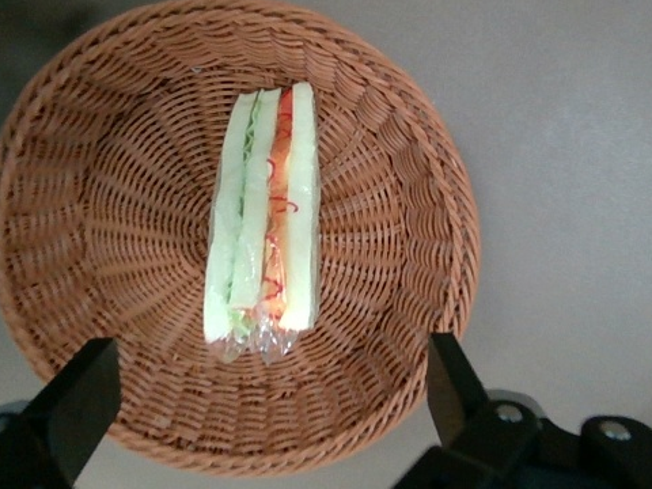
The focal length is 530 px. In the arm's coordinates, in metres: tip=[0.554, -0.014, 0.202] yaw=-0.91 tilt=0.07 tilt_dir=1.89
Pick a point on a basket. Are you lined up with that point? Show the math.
Basket: at (82, 177)
Where the gripper would land: (342, 213)
Offset right in the image ≈ -0.172 m
Offset up in the image ≈ 0.023 m
Image right, in the arm's axes = (cos(yaw), sin(yaw)) = (cos(-0.91), sin(-0.91)) = (0.614, -0.790)
Image up, in the arm's axes = (-sin(yaw), cos(yaw)) = (0.790, 0.614)
Move = offset right * image right + offset up * image up = -0.172 * (0.614, -0.790) + 0.023 * (0.790, 0.614) = (-0.087, 0.150) m
Goal = tip + move = (0.554, -0.014) + (-0.087, 0.150) = (0.467, 0.136) m
Distance to move = sqrt((-0.087)^2 + 0.150^2) = 0.173 m
Lined up (within 0.02 m)? 0.173 >= 0.02, so no
